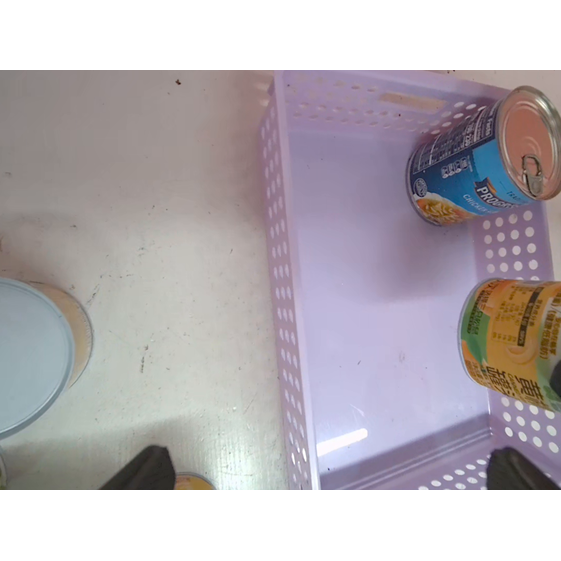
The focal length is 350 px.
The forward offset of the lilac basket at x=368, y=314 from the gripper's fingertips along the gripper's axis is 21.0 cm.
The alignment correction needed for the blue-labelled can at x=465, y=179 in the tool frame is 11.6 cm right and 1.9 cm up.
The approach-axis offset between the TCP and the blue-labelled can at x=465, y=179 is 23.1 cm.
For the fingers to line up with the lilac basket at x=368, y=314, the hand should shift 3.8 cm right.
